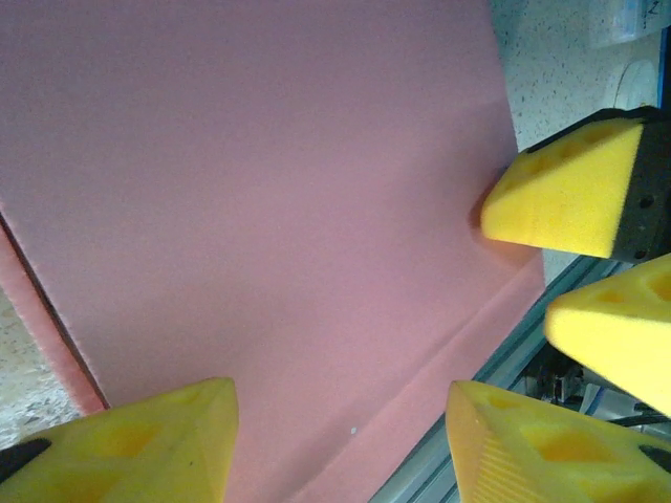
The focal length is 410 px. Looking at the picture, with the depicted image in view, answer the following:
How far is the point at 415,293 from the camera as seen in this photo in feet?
0.502

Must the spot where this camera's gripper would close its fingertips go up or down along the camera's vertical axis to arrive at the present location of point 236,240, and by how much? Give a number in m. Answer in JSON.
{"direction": "up", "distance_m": 0.037}

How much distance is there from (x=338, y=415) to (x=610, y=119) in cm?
14.9

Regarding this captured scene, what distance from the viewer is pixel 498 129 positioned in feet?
0.575

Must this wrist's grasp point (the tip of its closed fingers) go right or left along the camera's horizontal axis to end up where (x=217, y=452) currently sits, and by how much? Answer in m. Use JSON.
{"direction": "left", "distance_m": 0.025}

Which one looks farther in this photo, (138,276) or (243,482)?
(243,482)

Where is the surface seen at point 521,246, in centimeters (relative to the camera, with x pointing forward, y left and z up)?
(19.7, -9.0, 0.2)

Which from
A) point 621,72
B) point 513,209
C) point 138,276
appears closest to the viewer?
point 138,276

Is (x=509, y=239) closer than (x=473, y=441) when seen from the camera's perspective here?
No

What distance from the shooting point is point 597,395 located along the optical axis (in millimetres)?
435

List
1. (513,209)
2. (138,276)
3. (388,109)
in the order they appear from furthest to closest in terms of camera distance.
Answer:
1. (513,209)
2. (388,109)
3. (138,276)

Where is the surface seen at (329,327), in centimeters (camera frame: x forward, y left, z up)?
(12.7, 0.2, -2.4)

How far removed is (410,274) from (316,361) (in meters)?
0.049

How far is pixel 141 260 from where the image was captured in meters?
0.090

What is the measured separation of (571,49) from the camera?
309mm

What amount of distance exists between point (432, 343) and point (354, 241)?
0.196 ft

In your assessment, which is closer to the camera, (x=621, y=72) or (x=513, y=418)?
(x=513, y=418)

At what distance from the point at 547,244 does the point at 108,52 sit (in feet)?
0.521

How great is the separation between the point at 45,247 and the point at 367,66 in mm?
101

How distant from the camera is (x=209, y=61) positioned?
97 millimetres

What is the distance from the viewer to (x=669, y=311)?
3.61 inches

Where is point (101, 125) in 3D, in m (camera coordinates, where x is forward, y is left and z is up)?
(0.084, 0.049, 0.026)

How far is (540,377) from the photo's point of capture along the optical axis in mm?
338

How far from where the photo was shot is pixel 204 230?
9.9 cm

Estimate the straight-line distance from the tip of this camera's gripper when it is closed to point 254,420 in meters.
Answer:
0.033

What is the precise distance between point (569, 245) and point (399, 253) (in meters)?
0.073

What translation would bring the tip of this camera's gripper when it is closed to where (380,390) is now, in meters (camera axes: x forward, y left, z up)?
(0.052, -0.015, -0.015)
